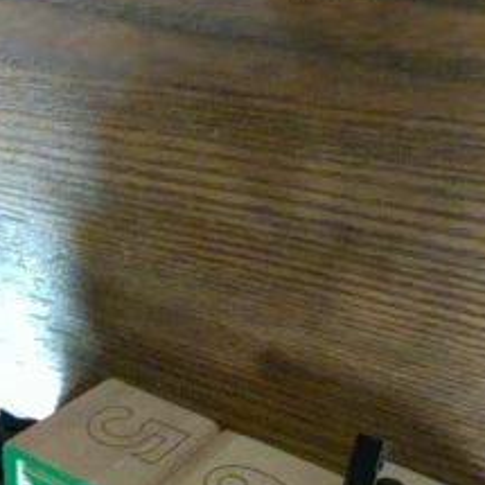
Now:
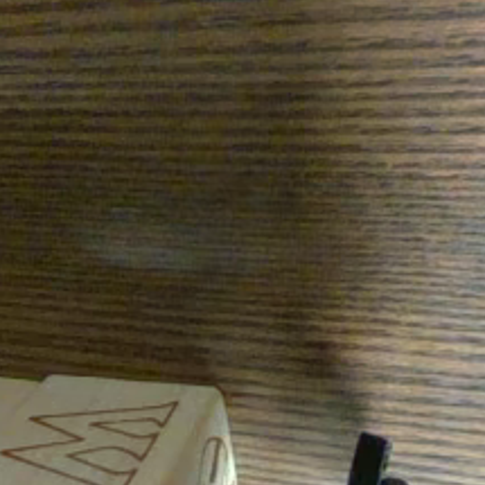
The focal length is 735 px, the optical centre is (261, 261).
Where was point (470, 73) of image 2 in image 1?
out of view
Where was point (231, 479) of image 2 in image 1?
out of view
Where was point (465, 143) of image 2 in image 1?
out of view
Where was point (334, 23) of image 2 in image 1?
out of view
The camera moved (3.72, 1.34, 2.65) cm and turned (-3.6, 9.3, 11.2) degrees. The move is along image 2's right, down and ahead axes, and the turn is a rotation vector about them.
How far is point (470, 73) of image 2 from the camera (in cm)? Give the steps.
In image 1: out of view, so can't triangulate
Depth ≈ 8.0 cm
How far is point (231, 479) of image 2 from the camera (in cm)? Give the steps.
In image 1: out of view, so can't triangulate
Depth ≈ 11.1 cm
